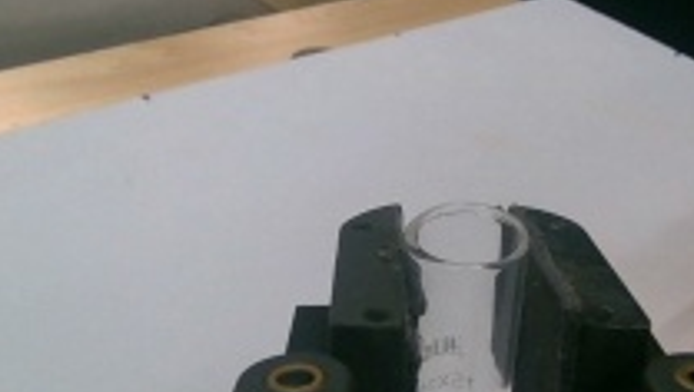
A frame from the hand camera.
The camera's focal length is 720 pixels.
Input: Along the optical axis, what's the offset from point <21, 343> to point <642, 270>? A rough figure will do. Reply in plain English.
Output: Seen from the camera, point <642, 270> lies further off than point <21, 343> by about 76 mm.
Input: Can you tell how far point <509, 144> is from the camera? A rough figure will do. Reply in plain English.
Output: The camera is separated from point <509, 144> by 432 mm.
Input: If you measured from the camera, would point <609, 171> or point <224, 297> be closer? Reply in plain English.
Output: In this photo, of point <609, 171> and point <224, 297>, the one closer to the camera is point <224, 297>.
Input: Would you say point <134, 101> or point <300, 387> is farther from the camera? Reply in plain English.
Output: Given point <134, 101> and point <300, 387>, the farther one from the lens is point <134, 101>.
